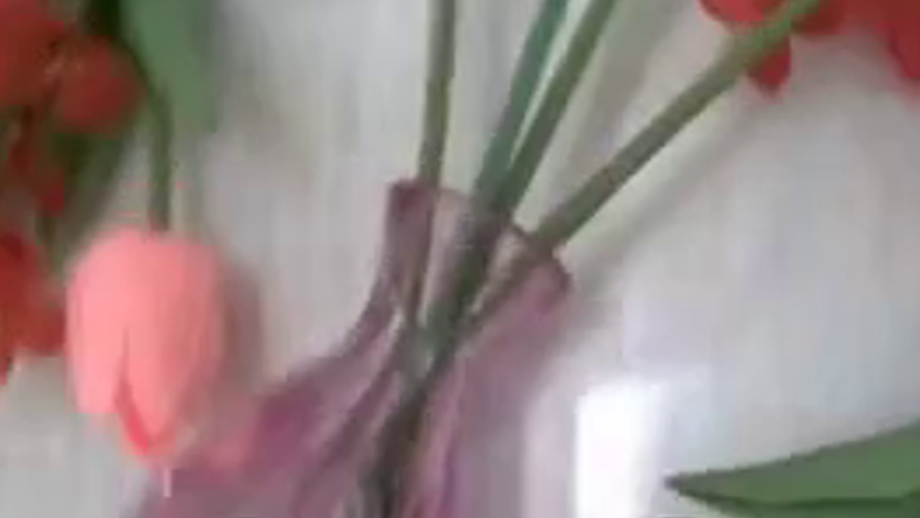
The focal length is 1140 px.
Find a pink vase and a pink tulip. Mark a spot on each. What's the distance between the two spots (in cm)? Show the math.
Pink vase: pixel (330, 463), depth ≈ 21.8 cm
Pink tulip: pixel (152, 278), depth ≈ 22.0 cm
Gap across the image ≈ 5.0 cm
Depth gap = 22.0 − 21.8 = 0.2 cm
Distance = √(gap across the image² + depth gap²) = √(5.0² + 0.2²) = 5.0 cm
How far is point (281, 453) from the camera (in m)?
0.224
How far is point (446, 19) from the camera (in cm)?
23.4
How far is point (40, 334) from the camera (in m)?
0.231
